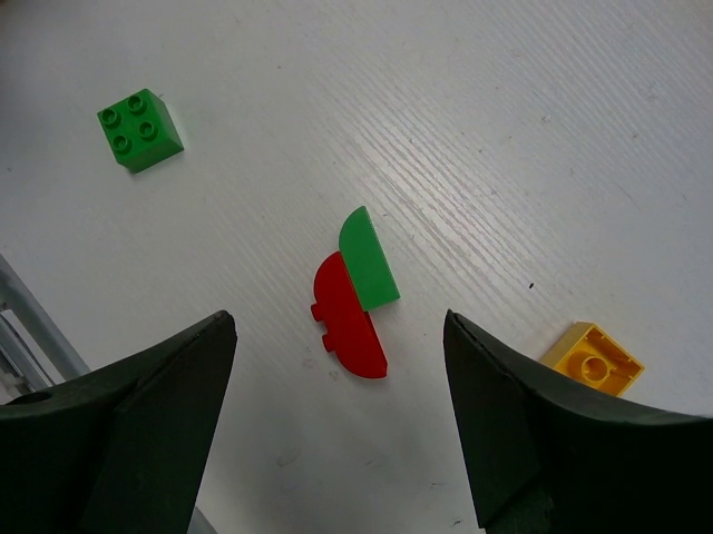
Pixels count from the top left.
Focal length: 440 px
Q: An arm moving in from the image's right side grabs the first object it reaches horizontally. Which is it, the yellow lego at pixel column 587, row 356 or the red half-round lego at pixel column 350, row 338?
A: the yellow lego
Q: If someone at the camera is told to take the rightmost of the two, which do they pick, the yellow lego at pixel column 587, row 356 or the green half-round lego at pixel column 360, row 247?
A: the yellow lego
